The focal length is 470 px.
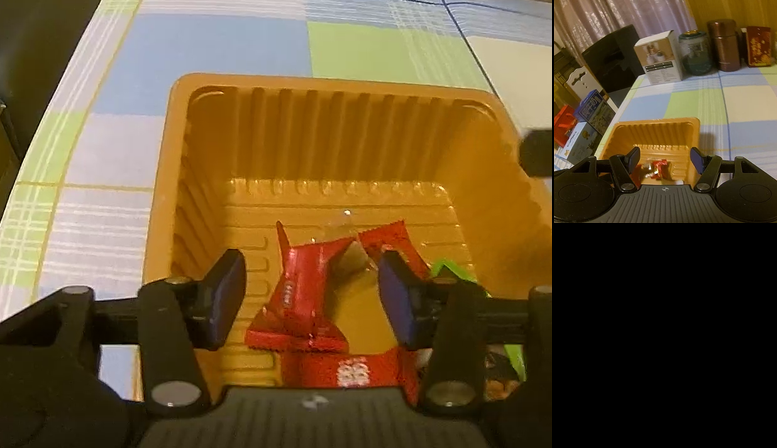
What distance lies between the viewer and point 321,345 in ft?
0.766

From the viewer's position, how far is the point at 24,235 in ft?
0.880

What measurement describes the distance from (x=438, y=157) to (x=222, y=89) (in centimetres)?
15.2

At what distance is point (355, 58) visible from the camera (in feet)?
1.316

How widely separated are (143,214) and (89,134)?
0.281ft

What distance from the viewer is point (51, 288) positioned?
0.824 feet

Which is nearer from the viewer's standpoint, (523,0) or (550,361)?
(550,361)

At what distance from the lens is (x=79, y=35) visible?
0.713 metres

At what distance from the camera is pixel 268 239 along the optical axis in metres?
0.283

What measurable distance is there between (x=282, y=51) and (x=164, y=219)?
24.8 centimetres

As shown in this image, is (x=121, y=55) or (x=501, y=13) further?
(x=501, y=13)

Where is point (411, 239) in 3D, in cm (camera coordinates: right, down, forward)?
(8.6, 1.1, 29.2)

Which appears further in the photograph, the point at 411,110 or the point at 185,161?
the point at 411,110

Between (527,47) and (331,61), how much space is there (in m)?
0.241

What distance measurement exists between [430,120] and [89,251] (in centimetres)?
22.8

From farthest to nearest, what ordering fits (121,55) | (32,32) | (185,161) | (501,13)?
(32,32)
(501,13)
(121,55)
(185,161)

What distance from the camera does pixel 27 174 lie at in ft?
0.968

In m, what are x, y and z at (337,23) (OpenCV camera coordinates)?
(0.060, -0.197, 0.432)

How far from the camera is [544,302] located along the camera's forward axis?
0.084 meters

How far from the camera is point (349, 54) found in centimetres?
40.4

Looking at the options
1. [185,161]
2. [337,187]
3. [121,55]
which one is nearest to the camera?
[185,161]

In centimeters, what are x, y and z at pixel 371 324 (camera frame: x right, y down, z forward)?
(5.2, 5.7, 25.4)

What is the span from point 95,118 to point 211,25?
0.507 ft
